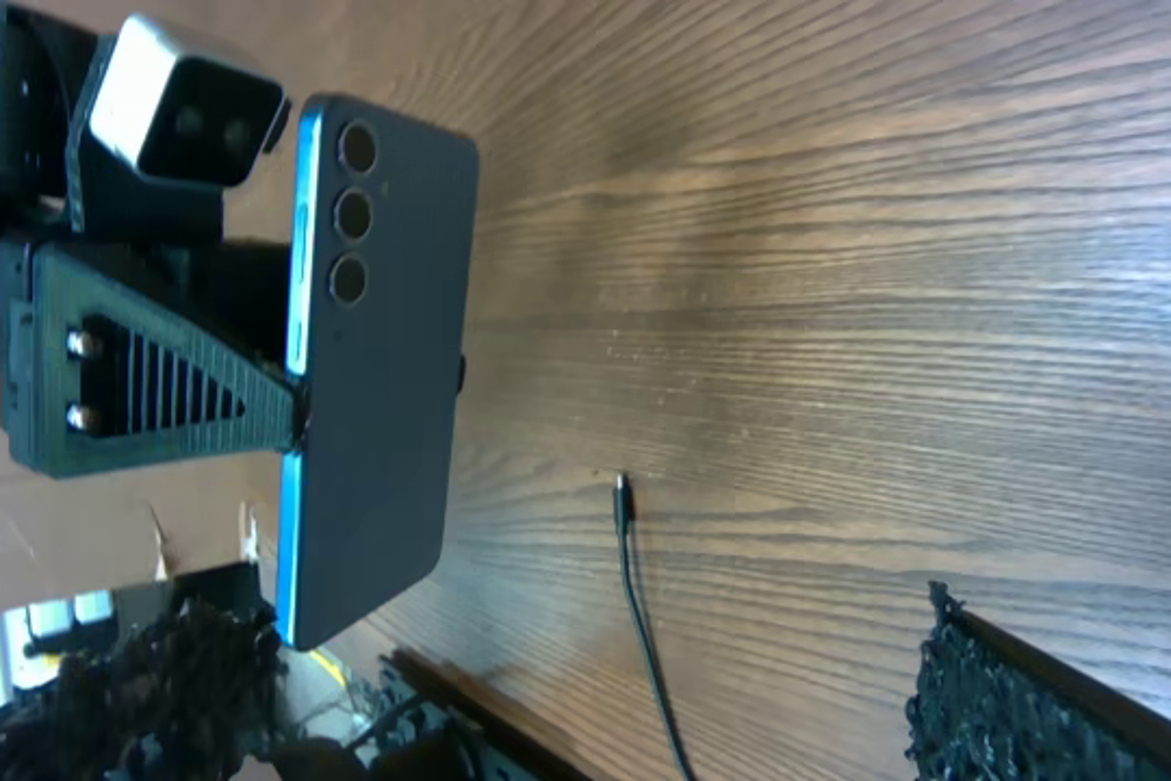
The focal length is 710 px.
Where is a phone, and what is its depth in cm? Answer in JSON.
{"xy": [387, 170], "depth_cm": 19.5}
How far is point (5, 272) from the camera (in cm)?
19.7
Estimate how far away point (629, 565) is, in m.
0.400
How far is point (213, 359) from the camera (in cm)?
18.2
